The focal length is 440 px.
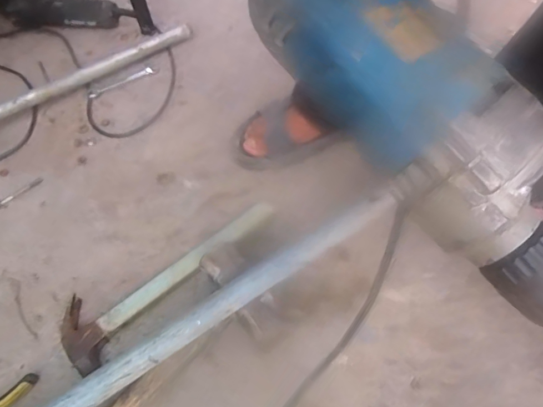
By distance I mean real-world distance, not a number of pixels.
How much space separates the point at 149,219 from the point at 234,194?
0.444 ft

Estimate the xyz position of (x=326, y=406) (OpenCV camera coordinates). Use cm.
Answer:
(6.5, 24.1, 52.6)

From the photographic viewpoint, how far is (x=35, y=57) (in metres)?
0.949

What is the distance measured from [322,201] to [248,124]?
204 mm

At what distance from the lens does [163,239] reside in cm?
65.1

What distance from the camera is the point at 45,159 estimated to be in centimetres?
78.1

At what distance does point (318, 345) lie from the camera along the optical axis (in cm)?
57.1

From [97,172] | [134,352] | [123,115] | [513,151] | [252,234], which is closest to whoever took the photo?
[513,151]

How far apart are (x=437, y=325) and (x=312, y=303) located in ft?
0.536

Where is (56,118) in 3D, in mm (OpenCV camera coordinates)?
(-405, -161, 837)

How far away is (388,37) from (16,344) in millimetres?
603

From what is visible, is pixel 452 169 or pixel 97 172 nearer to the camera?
pixel 452 169

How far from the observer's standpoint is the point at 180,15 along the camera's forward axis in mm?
963

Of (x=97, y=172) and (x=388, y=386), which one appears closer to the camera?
(x=388, y=386)

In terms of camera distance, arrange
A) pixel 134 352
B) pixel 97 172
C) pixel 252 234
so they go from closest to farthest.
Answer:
pixel 134 352, pixel 252 234, pixel 97 172

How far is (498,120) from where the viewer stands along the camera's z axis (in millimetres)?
199

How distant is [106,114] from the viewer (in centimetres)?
82.9

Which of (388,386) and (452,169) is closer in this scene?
(452,169)

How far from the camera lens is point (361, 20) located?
211 mm

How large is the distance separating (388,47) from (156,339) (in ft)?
1.328

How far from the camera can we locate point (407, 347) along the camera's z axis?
1.817ft

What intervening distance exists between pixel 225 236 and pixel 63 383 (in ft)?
0.903

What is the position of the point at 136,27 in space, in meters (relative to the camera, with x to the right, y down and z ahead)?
(-0.294, -0.385, 0.970)
